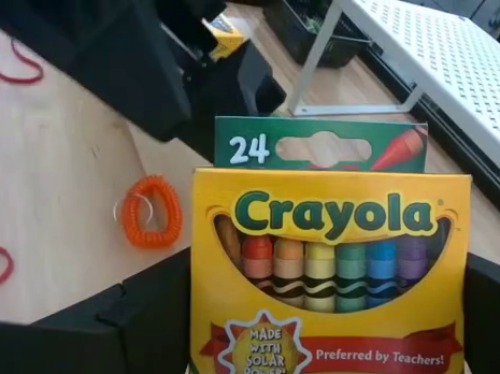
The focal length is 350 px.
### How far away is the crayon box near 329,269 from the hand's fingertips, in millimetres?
Distance is 26 mm.

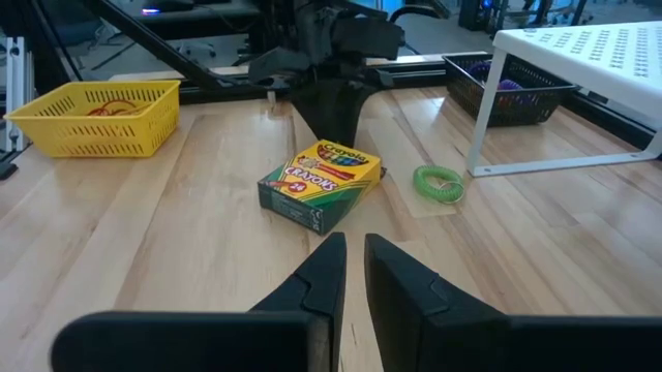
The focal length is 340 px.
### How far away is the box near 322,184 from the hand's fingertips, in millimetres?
Distance is 183 mm.

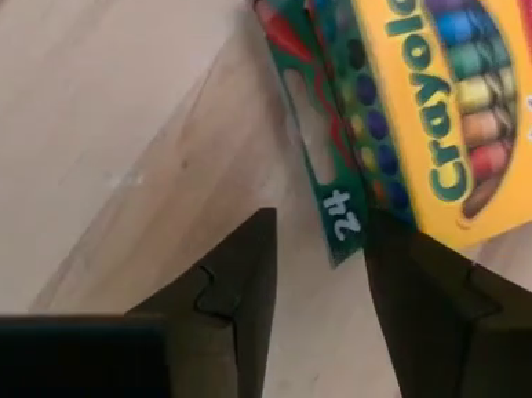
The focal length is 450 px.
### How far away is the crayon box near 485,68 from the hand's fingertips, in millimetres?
Distance is 53 mm.

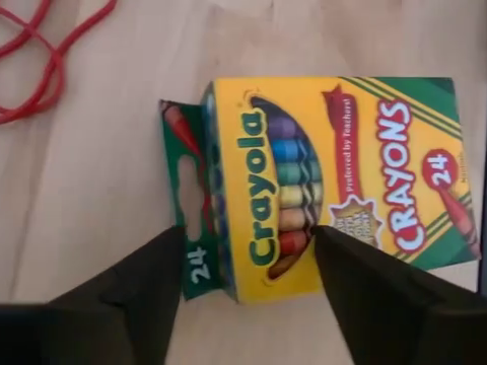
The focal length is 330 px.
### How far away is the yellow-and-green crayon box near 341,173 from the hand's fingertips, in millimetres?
Distance is 36 mm.

